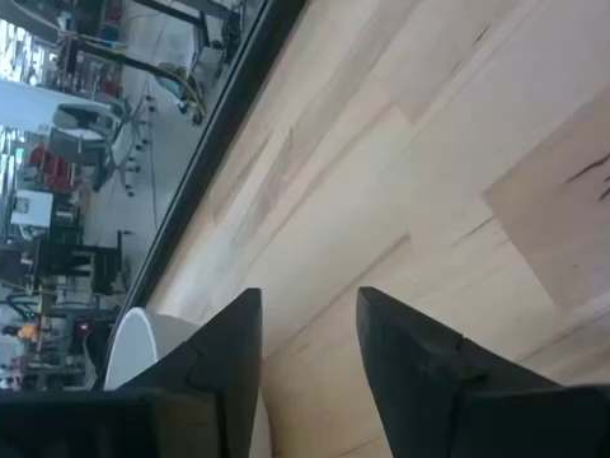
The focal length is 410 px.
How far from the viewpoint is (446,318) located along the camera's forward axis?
5.71 inches

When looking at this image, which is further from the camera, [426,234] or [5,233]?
[5,233]

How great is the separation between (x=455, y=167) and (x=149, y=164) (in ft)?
8.319

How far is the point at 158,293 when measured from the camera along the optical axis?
0.453 m

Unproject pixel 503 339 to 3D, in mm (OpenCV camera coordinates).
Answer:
(59, 33, 128)

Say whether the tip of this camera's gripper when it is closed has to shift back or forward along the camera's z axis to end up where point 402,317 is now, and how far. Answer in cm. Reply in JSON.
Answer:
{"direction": "back", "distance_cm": 2.3}

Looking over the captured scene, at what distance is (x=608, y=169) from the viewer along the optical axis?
112 mm

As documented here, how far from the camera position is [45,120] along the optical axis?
197.8cm

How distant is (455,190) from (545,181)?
0.030 m

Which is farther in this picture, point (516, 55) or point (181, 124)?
point (181, 124)

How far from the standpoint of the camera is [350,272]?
190mm

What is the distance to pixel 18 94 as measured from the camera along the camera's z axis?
1869 mm

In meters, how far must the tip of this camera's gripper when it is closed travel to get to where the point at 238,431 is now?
0.044

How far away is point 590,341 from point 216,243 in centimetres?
26.2

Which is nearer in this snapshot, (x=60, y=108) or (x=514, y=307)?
(x=514, y=307)

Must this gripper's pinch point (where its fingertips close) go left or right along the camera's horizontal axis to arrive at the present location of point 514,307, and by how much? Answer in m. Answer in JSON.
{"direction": "right", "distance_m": 0.060}

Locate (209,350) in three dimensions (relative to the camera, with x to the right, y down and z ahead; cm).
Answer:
(-1.6, 2.1, 6.9)

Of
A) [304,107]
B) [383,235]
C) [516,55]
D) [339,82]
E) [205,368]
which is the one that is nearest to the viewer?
[205,368]

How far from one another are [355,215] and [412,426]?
12.4 centimetres

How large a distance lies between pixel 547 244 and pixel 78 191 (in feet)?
9.456

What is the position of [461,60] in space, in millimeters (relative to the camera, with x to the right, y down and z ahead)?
(57, -61, 155)

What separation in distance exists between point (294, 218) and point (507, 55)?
130mm

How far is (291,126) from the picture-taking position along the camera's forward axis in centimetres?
25.3

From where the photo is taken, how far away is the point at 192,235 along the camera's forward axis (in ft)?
1.255

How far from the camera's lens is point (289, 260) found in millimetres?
235

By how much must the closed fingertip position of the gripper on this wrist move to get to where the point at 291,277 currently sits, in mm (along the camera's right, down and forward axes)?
(-9, 8, 120)

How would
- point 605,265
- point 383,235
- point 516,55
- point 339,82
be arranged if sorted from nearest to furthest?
point 605,265, point 516,55, point 383,235, point 339,82
